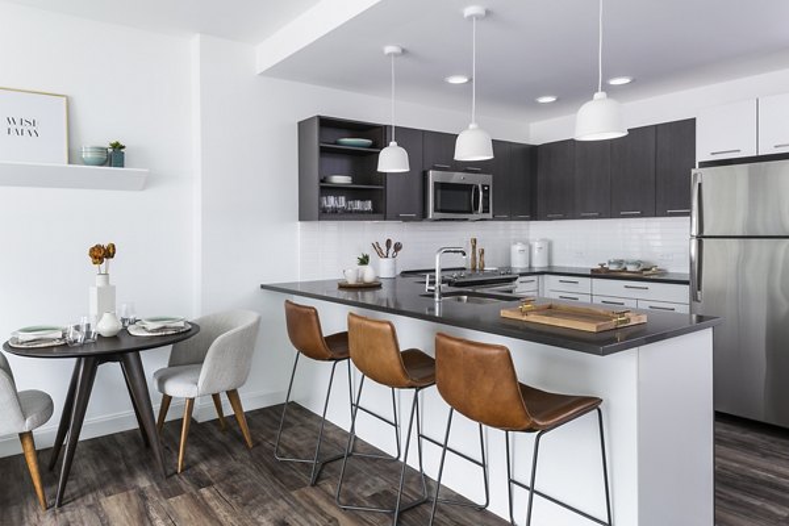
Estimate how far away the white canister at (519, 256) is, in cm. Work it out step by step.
Endpoints: (519, 241), (519, 269)
True span: about 29.0 cm
Apparent span = 269 - 241 = 28 px
Focal length: about 550 px
Distance from the camera = focal length * true span / apparent span = 550 * 29.0 / 28 = 569.6 cm
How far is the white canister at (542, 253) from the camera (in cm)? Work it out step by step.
Endpoints: (540, 238), (540, 268)
True span: about 31.6 cm
Apparent span = 268 - 238 = 30 px
Distance from the camera = focal length * true span / apparent span = 550 * 31.6 / 30 = 579.3 cm
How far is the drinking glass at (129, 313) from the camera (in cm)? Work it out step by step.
Endpoints: (123, 303), (127, 327)
True span: about 14.4 cm
Apparent span = sqrt((127 - 123)^2 + (327 - 303)^2) = 24 px
Distance from the camera = focal length * true span / apparent span = 550 * 14.4 / 24 = 330.0 cm
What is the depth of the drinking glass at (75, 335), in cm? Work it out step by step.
Endpoints: (76, 323), (76, 345)
True span: about 11.2 cm
Apparent span = 345 - 323 = 22 px
Distance from the camera = focal length * true span / apparent span = 550 * 11.2 / 22 = 280.0 cm
